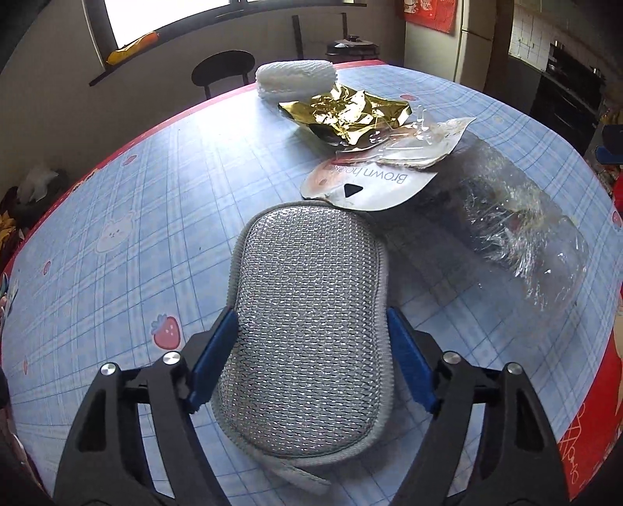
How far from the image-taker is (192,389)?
0.201ft

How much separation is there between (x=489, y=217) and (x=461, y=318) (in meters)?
0.065

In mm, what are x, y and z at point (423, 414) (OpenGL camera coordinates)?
(60, -90, -97)

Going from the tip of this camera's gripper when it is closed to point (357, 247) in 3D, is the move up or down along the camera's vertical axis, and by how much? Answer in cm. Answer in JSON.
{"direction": "up", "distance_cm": 3.6}

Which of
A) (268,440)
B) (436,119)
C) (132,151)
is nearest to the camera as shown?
(268,440)

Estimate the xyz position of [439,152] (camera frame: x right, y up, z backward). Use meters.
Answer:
(0.082, 0.062, -0.130)

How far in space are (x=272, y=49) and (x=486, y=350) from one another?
1.409 m

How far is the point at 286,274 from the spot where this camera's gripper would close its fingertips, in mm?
25

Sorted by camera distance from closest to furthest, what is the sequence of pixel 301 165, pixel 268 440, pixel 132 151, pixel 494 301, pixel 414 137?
pixel 268 440 < pixel 494 301 < pixel 414 137 < pixel 301 165 < pixel 132 151

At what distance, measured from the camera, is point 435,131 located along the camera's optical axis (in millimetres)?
152

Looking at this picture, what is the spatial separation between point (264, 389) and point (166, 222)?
17.1cm

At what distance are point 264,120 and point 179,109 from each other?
0.988 metres

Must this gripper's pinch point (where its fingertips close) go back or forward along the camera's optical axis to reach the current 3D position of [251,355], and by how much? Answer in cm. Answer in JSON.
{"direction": "back", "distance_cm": 2.2}

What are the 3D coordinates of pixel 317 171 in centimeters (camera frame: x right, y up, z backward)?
(0.5, 6.7, -19.6)

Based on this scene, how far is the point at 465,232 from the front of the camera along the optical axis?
134mm

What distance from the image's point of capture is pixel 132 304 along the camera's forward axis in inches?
5.82

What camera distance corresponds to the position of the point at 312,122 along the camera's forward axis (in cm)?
20.8

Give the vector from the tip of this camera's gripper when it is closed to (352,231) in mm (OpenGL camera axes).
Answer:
(25, 46, -13)

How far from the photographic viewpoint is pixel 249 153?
0.231 m

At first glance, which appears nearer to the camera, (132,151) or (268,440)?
(268,440)

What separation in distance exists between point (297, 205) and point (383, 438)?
154mm

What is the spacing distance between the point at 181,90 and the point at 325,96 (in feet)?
3.316

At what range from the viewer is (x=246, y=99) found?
32.5cm

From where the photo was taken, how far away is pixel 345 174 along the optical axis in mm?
169

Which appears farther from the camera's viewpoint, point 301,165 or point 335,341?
point 301,165

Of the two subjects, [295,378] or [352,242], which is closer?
[295,378]

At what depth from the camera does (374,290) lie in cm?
12.3
